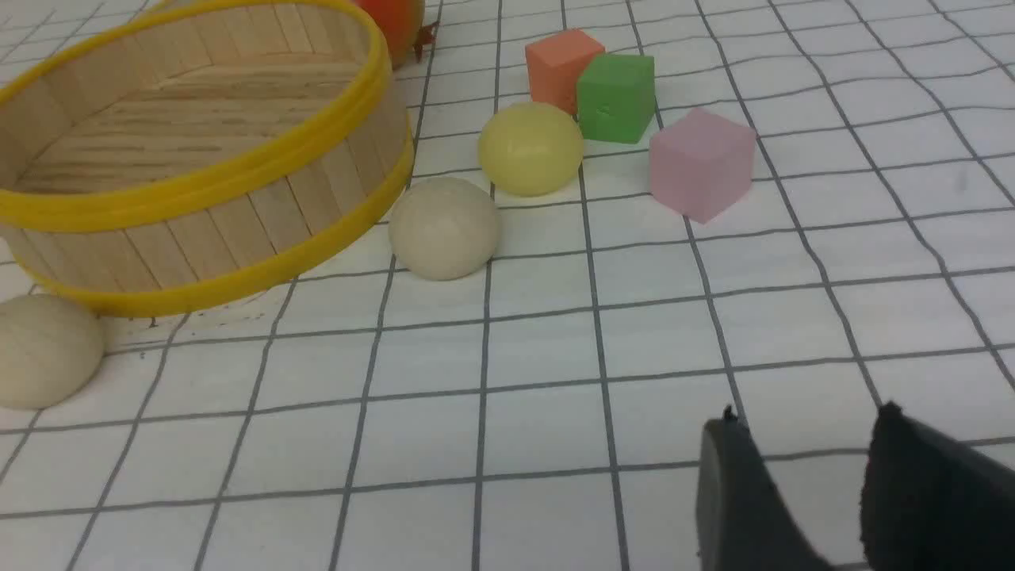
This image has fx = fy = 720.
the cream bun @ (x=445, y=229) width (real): 5.2 centimetres
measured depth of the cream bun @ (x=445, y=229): 32.4 centimetres
